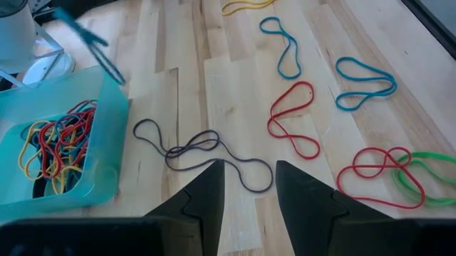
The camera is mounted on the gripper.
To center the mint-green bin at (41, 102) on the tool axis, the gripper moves 31 cm left and 3 cm down.
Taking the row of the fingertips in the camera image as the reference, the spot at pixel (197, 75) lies above it.
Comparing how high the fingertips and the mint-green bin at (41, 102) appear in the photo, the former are lower.
